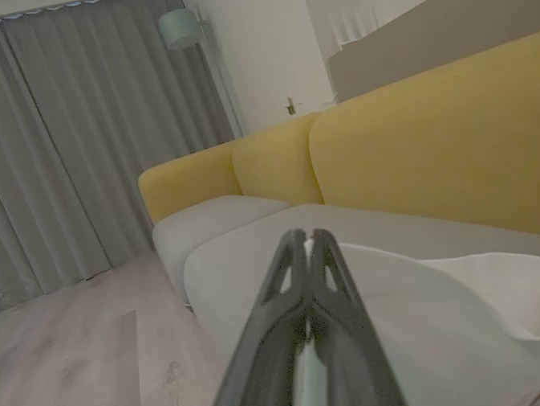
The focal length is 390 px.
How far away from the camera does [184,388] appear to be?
1203mm

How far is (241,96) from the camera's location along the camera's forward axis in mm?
2993

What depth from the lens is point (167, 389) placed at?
1.232 metres

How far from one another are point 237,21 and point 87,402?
2197mm

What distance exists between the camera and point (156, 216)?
2.630m

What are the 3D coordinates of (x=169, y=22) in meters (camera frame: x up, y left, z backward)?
(1.265, 0.698, -2.834)

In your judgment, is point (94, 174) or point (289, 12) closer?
point (289, 12)

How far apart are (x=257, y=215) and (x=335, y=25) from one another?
35.07 inches

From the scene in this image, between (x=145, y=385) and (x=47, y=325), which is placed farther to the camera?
(x=47, y=325)

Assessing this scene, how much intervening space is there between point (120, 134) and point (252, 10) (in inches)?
62.84

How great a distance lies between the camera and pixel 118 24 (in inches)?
127.35

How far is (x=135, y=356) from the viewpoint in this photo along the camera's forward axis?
5.046 ft

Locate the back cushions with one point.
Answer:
(513, 145)

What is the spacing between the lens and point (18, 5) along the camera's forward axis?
297.1 centimetres

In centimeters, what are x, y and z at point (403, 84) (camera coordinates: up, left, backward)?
(32.2, -36.1, -103.5)

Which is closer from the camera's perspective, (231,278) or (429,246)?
(429,246)

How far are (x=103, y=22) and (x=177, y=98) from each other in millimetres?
785

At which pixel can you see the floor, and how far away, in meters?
[33,385], 1.610 meters

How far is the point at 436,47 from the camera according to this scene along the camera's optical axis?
118.0 centimetres
